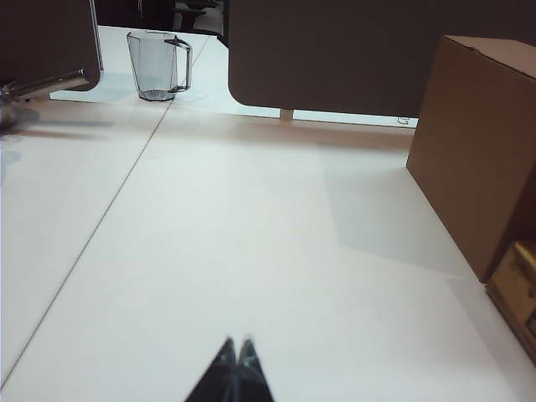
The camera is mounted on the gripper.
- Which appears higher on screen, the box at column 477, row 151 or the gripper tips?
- The box at column 477, row 151.
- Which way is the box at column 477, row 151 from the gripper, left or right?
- Right.
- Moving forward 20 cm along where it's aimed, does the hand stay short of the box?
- Yep.
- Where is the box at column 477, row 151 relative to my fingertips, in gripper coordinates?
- Right: 19.8 cm, then down: 5.3 cm, then forward: 27.6 cm.
